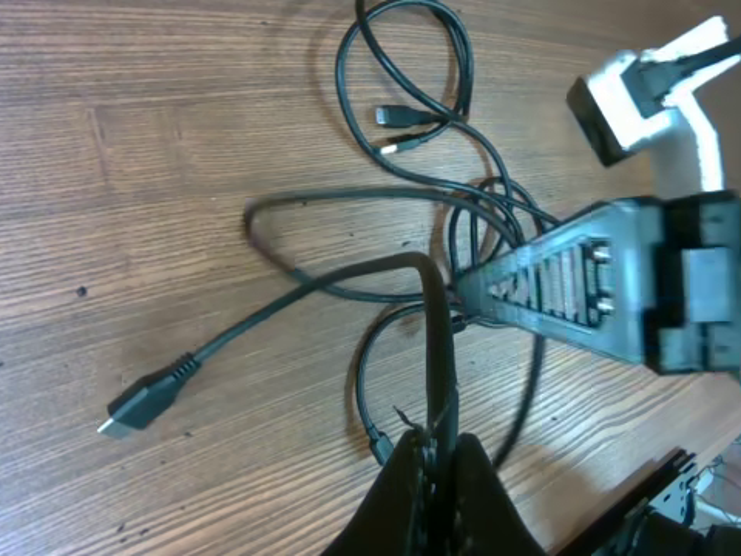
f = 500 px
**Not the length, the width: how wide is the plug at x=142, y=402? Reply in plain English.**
My estimate is 0.8 inches.

